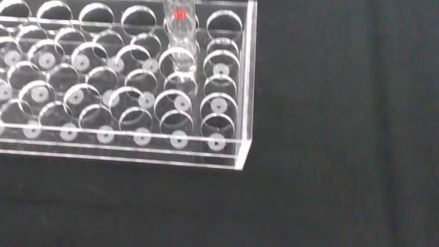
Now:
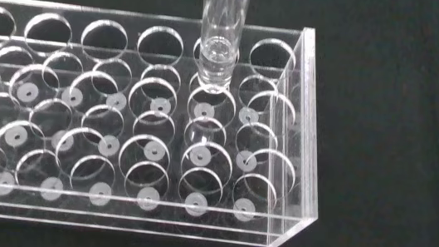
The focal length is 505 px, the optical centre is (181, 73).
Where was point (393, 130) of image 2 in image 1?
[338, 74]
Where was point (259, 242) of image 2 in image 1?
[228, 164]
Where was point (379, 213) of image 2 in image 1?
[324, 140]
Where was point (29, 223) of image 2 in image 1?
[54, 159]
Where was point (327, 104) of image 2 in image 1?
[285, 57]
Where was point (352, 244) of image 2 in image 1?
[301, 164]
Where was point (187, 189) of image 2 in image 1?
[172, 128]
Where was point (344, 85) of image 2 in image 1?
[299, 40]
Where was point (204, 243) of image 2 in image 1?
[186, 168]
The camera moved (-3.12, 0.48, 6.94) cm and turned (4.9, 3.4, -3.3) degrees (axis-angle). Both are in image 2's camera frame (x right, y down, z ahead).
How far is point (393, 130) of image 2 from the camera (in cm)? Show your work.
In image 1: (338, 74)
Lens distortion: small
Without the rotation = (338, 74) rotated by (-4.9, -3.4, 3.3) degrees = (305, 125)
Parallax in x = 305 - 393 = -88 px
Pixels from centre = 305 - 181 = 124 px
Depth = (focal length * move right - pixels from centre * move ahead) / parallax = (505 * (-3.12) - 124 * 6.94) / (-88) = (-1575.6 - 860.56) / (-88) = -2436.16 / (-88) = 27.7 cm
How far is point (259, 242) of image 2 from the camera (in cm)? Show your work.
In image 1: (228, 164)
Lens distortion: small
Without the rotation = (228, 164) rotated by (-4.9, -3.4, 3.3) degrees = (192, 211)
Parallax in x = 192 - 259 = -67 px
Pixels from centre = 192 - 181 = 11 px
Depth = (focal length * move right - pixels from centre * move ahead) / parallax = (505 * (-3.12) - 11 * 6.94) / (-67) = (-1575.6 - 76.34) / (-67) = -1651.94 / (-67) = 24.7 cm
